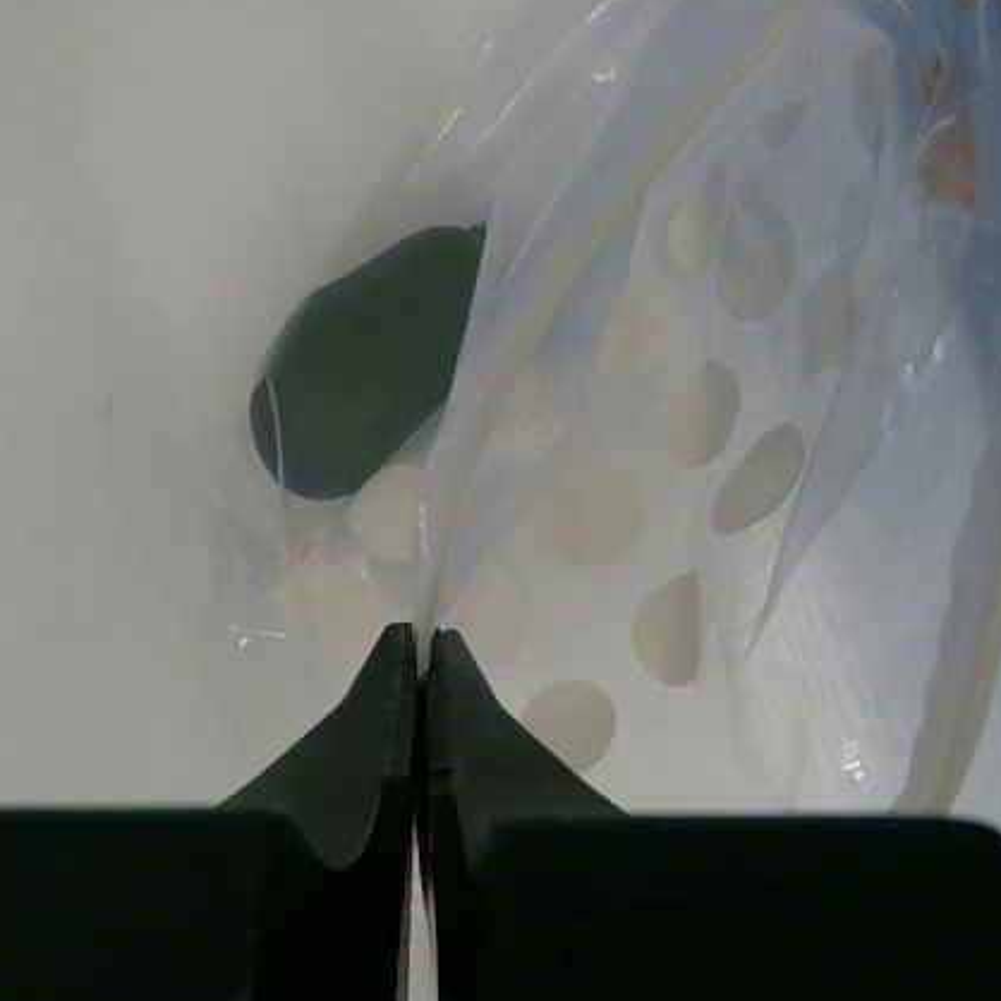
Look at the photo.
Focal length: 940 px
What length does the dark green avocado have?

about 0.110 meters

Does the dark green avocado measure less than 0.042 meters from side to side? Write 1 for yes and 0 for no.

0

